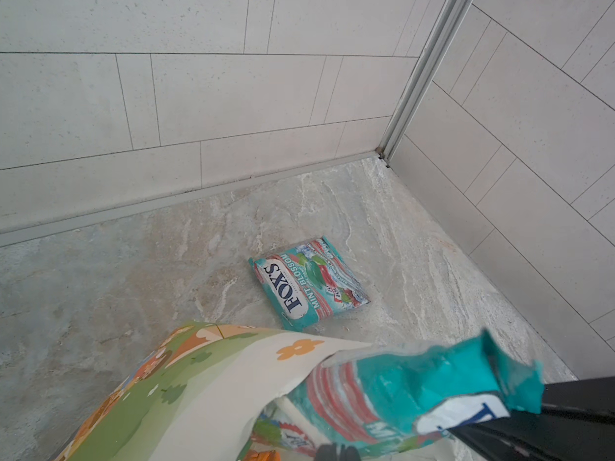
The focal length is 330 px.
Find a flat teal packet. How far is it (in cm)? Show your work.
Pixel: (309, 286)
Edge pixels: (295, 246), (324, 318)
Apparent span = sqrt((324 - 295)^2 + (318 - 246)^2) = 78 px
Physical span ≈ 11.8 cm
Distance from the camera = focal length * physical span / apparent span = 330 * 11.8 / 78 = 49.9 cm
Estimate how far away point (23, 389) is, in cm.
33.9
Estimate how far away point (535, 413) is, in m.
0.13
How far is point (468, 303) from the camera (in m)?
0.61
